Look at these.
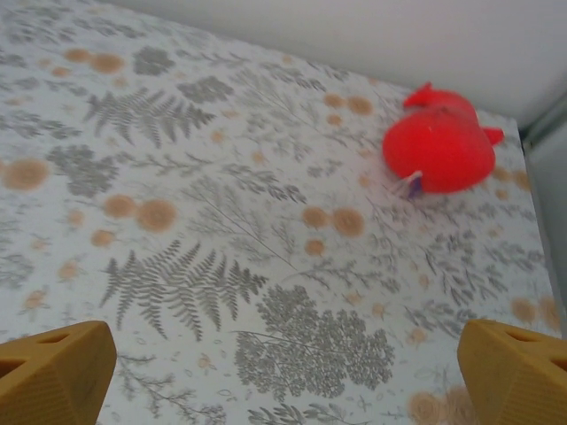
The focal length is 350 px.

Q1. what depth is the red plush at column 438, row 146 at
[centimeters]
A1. 38.0

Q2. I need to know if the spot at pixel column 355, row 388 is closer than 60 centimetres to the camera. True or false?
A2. True.

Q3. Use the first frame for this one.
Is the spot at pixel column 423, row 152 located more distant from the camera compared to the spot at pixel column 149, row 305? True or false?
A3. True.

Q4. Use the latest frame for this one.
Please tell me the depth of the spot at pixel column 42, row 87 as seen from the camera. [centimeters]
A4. 43.4

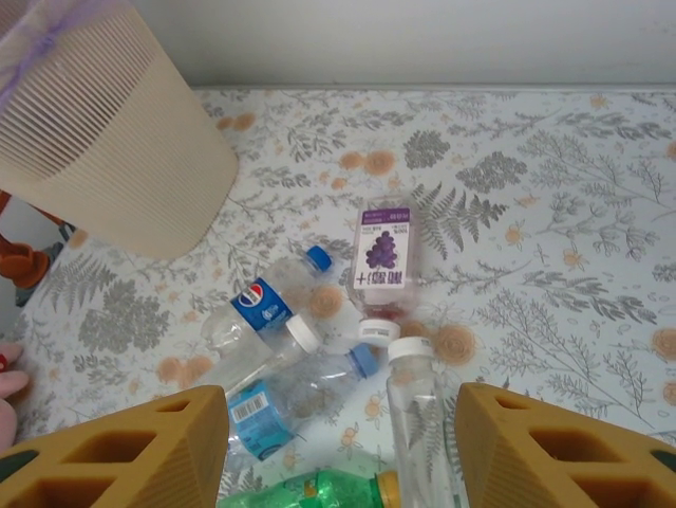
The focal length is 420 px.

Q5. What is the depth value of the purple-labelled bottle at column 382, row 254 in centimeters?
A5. 42.2

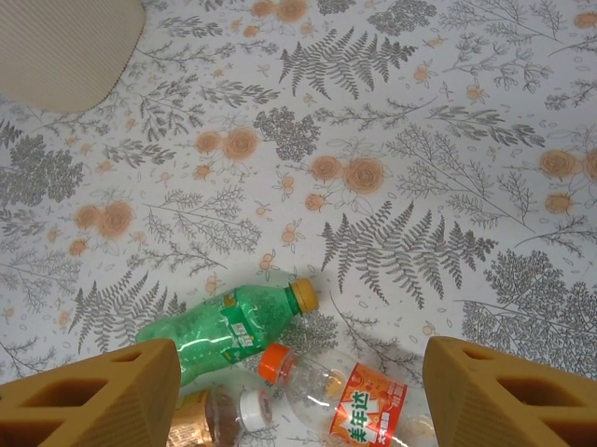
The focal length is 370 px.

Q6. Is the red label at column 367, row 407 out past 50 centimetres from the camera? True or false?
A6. False.

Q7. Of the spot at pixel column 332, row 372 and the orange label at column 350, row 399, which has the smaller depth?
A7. orange label at column 350, row 399

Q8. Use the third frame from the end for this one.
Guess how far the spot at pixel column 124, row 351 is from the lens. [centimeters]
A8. 30.5

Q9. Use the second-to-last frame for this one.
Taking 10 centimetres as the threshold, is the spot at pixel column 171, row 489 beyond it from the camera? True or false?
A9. False.

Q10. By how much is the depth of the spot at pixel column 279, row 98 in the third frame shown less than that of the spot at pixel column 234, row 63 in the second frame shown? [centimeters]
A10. 31.2

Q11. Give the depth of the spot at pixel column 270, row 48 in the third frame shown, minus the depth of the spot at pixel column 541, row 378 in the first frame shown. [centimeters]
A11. 38.7

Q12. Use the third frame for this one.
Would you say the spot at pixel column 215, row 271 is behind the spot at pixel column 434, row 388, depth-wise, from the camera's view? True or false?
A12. True.

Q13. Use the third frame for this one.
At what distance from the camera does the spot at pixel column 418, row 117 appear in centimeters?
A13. 37.9

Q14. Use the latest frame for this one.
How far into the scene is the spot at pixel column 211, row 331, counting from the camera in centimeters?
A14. 30.2

